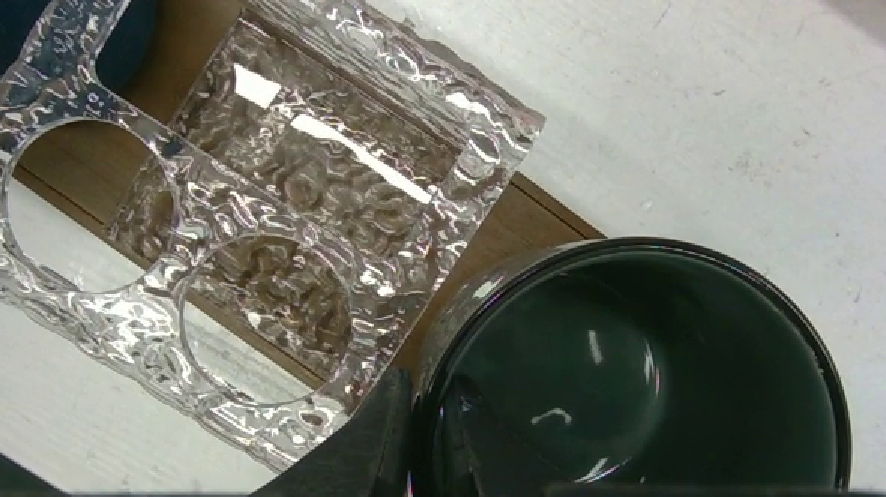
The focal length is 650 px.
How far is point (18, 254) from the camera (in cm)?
14.0
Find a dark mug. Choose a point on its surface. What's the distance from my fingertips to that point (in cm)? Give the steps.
Where the fingertips would meet: pixel (426, 385), depth ≈ 14.9 cm
Dark mug: pixel (623, 350), depth ≈ 16.9 cm
Ahead = object depth - fingertip depth = 16.9 - 14.9 = 2.0 cm
Right of the fingertips ≈ 5.1 cm
Down from the fingertips ≈ -0.7 cm
Distance = √(ahead² + right² + down²) = √(2.0² + 5.1² + (-0.7)²) = 5.5 cm
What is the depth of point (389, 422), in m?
0.11
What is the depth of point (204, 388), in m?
0.14
